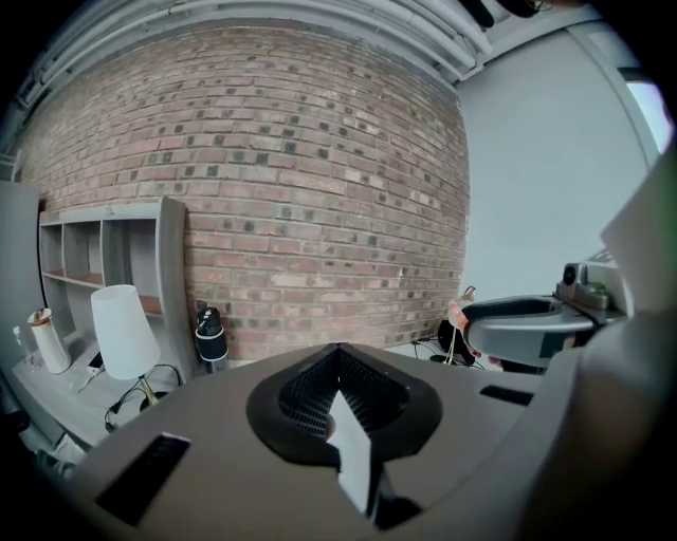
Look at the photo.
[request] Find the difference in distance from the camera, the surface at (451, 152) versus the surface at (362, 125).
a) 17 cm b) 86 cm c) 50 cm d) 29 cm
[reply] a
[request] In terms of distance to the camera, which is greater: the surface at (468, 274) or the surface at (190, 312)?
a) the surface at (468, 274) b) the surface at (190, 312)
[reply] a
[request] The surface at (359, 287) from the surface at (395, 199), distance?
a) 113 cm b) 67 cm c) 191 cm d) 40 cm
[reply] d
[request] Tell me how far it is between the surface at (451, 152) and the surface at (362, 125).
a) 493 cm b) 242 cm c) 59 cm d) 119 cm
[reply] c
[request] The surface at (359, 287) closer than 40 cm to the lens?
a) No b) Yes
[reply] a
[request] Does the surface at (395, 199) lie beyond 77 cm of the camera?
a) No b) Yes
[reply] a
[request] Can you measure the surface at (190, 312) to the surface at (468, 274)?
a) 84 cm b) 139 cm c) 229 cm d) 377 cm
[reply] b
